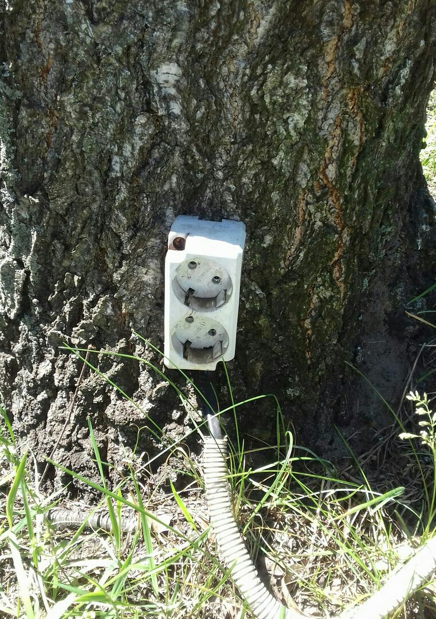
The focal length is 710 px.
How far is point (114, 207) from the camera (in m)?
0.520
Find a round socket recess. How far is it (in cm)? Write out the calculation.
Position in the image: (200, 339)
Opposite edges: (172, 334), (228, 344)
Apparent span = √((228 − 172)² + (344 − 334)²) = 57 px
Physical span ≈ 4.2 cm
Depth = focal length × physical span / apparent span = 710 × 4.2 / 57 = 52.3 cm
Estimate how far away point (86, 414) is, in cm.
59.1
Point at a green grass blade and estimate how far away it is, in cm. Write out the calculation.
Position in the image: (107, 498)
Opposite edges: (87, 418), (118, 550)
Apparent span = √((118 − 87)² + (550 − 418)²) = 136 px
Physical span ≈ 9.5 cm
Depth = focal length × physical span / apparent span = 710 × 9.5 / 136 = 49.6 cm
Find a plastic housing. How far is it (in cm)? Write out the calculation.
Position in the image: (201, 292)
Opposite edges: (195, 368), (208, 221)
Apparent span = √((208 − 195)² + (368 − 221)²) = 148 px
Physical span ≈ 10.4 cm
Depth = focal length × physical span / apparent span = 710 × 10.4 / 148 = 49.9 cm
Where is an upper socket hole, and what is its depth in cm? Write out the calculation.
Position in the image: (202, 284)
Opposite edges: (174, 274), (231, 294)
Apparent span = √((231 − 174)² + (294 − 274)²) = 60 px
Physical span ≈ 4.2 cm
Depth = focal length × physical span / apparent span = 710 × 4.2 / 60 = 49.7 cm
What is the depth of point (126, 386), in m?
0.579
